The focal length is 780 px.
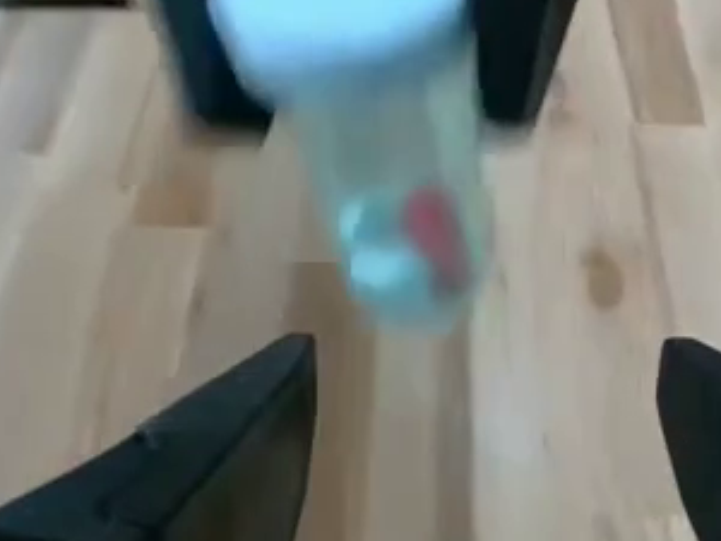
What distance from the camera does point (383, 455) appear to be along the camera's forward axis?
1.091 feet

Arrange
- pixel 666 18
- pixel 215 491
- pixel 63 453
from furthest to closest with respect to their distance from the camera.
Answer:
1. pixel 666 18
2. pixel 63 453
3. pixel 215 491

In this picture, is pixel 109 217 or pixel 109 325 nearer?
pixel 109 325

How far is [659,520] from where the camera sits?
1.022 feet

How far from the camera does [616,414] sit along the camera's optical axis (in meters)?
0.33

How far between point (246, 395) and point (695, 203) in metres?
0.35

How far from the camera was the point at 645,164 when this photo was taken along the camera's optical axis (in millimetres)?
397

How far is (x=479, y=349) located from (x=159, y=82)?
0.24 metres

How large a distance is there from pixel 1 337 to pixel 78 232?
6.1 centimetres

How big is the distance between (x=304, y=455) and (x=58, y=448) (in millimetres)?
276

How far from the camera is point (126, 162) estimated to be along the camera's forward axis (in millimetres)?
418

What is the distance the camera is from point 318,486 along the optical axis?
328mm

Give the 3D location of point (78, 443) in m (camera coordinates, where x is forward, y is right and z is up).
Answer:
(0.343, -0.118, -0.073)

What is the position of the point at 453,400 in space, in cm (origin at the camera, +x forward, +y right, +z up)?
(34.2, 4.1, -5.7)

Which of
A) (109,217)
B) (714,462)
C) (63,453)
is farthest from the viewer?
(109,217)

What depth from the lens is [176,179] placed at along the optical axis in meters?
0.41

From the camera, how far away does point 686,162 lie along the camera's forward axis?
0.40 meters

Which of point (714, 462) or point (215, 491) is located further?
point (714, 462)

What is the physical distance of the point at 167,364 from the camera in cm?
35.8

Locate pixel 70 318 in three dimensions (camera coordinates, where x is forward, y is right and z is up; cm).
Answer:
(37.3, -13.2, -2.2)

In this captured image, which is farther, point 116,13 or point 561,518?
point 116,13

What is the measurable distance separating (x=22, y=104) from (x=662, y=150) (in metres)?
0.35

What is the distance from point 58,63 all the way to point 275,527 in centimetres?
43.2
